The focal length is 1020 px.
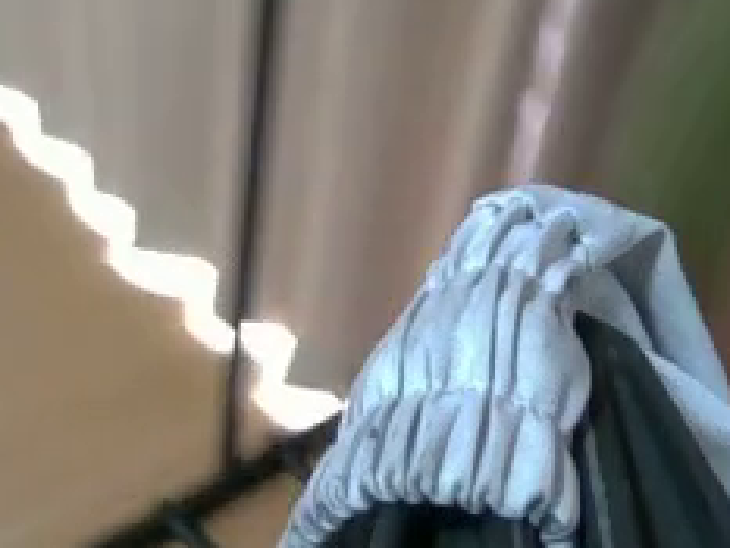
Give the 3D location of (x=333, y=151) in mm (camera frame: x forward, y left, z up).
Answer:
(1116, 30, 127)

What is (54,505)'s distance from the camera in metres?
1.129

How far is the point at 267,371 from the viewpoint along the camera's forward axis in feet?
4.310

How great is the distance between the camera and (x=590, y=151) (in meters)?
0.859

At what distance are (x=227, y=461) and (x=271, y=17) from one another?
49.5 centimetres

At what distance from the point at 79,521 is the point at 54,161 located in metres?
0.583

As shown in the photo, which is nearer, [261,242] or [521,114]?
[521,114]

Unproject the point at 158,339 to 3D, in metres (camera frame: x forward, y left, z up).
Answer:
(1.342, 0.262, -0.088)

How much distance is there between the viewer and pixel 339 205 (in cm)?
111.9

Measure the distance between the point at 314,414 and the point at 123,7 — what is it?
0.508 metres

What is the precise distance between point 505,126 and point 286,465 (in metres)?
0.505

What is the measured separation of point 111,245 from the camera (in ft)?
4.839

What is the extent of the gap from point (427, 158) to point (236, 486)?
1.486 feet

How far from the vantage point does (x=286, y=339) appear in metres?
1.321

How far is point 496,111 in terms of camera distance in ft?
2.941

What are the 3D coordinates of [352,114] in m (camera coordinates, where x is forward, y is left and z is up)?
(1.049, 0.010, 0.156)

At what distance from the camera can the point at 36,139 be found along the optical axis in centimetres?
150.2

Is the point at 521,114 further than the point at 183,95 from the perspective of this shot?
No

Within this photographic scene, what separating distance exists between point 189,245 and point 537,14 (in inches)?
26.24

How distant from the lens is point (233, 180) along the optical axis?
1202 millimetres
